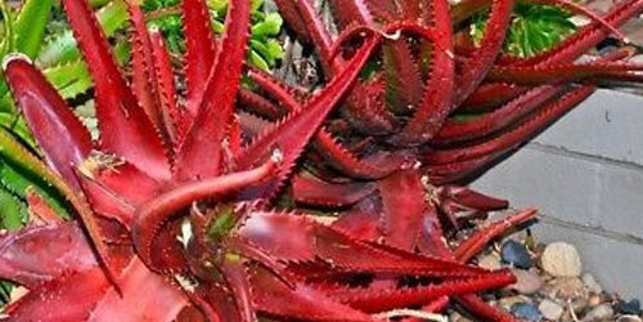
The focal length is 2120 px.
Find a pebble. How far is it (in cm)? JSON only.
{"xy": [561, 260], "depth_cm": 255.1}
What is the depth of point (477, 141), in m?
2.325
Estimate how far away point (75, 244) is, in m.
2.021
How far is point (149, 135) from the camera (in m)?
2.000
